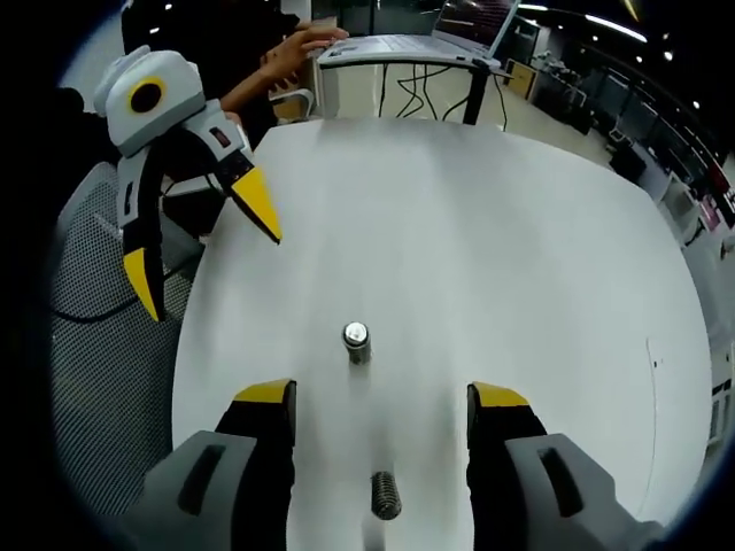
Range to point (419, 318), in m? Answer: 0.193 metres
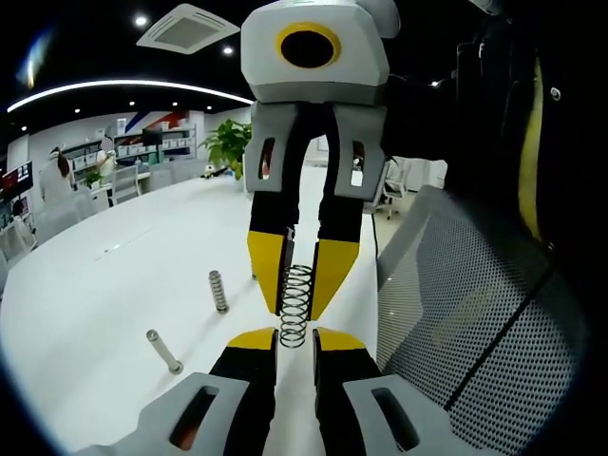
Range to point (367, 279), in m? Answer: 0.299 metres
